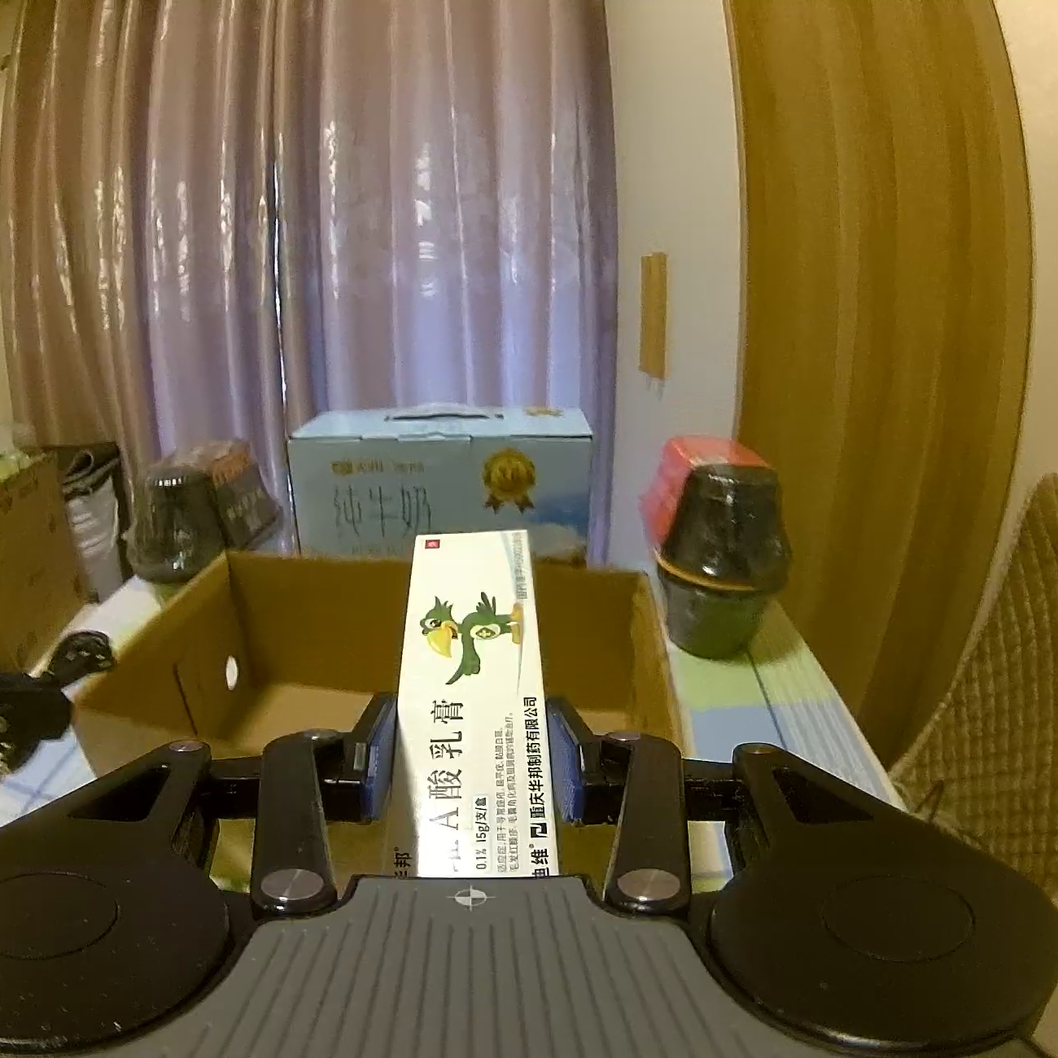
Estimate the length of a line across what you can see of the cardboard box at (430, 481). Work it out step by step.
True size ≈ 27.2 cm
Opposite edges: (291, 477), (589, 486)
Apparent size = √((589 - 291)² + (486 - 477)²) = 298 px
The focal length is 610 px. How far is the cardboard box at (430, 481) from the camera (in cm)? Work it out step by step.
Distance = focal length · true size / apparent size = 610 · 27.2 / 298 = 55.7 cm
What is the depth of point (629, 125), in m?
1.00
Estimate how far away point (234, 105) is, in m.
1.14
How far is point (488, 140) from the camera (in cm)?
122.1
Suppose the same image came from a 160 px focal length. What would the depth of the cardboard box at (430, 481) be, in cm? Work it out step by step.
Distance = focal length · true size / apparent size = 160 · 27.2 / 298 = 14.6 cm
